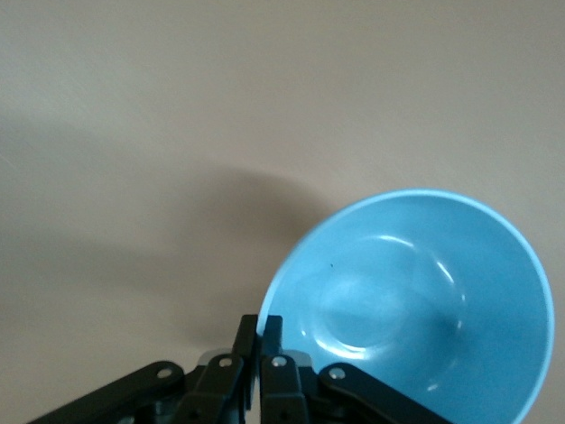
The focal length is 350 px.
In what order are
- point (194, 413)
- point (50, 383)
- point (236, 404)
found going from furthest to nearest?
point (50, 383) → point (236, 404) → point (194, 413)

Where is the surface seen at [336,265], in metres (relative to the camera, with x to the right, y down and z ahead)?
(0.028, 0.028, 0.184)

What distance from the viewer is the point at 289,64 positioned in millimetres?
240

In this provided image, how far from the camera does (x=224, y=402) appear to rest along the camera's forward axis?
0.090 m

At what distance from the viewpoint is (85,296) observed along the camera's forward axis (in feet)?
0.786

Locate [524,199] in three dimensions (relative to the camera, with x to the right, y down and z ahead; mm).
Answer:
(196, -10, 281)

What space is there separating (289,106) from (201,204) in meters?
0.091

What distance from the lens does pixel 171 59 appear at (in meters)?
0.228

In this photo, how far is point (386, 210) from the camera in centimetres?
16.8

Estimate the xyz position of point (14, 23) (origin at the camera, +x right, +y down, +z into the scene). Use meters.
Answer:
(-0.162, -0.114, 0.212)

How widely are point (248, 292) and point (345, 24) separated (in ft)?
0.660

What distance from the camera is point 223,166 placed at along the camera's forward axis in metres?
0.242

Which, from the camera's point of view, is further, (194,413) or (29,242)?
(29,242)

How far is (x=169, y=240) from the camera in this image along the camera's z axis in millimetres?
243

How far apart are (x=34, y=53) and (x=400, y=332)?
27.3 cm

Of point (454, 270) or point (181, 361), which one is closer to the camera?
point (454, 270)

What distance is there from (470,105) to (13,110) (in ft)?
1.032

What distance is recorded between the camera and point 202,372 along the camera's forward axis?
0.382 ft

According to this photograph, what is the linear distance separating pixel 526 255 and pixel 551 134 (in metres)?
0.185

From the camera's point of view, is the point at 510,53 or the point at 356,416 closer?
the point at 356,416

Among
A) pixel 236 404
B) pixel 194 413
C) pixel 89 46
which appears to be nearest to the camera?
pixel 194 413

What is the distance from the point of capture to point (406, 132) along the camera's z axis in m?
0.259

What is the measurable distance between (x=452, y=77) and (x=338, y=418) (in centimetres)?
24.8
